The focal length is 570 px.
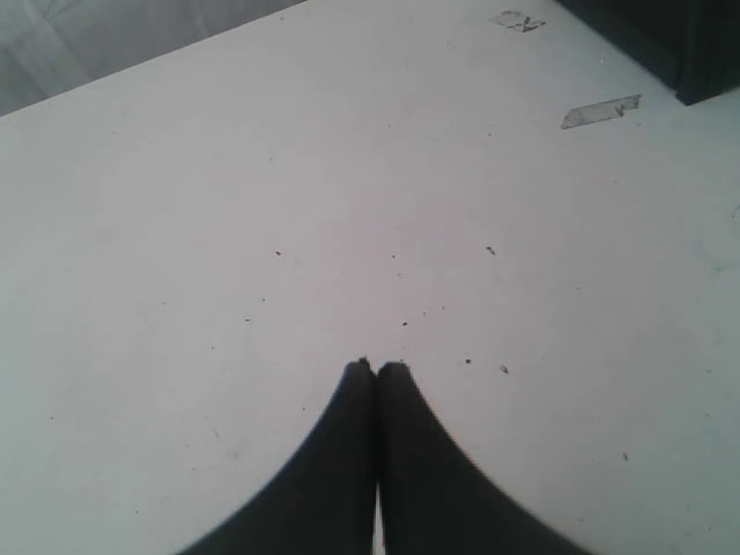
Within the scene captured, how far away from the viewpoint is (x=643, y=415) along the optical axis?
224mm

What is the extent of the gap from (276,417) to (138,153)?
1.090 feet

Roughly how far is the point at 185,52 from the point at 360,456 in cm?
67.8

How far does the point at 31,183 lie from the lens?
514 millimetres

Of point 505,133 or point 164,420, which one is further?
point 505,133

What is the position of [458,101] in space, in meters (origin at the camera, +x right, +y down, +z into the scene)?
(0.069, -0.115, 0.435)

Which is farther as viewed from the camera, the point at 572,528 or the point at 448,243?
the point at 448,243

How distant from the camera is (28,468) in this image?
28.1cm

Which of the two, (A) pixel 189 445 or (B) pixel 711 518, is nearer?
(B) pixel 711 518

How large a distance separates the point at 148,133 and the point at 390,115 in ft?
0.77

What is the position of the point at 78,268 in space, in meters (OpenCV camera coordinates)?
(-0.201, 0.012, 0.398)

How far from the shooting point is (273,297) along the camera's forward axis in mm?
326

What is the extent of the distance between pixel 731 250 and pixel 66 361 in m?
0.36

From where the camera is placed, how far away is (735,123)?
337mm

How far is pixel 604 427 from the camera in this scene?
8.83 inches

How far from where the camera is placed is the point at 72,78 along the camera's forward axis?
65.7cm

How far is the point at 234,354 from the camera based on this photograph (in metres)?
0.30

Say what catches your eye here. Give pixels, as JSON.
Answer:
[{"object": "clear tape scrap", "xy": [600, 112]}]
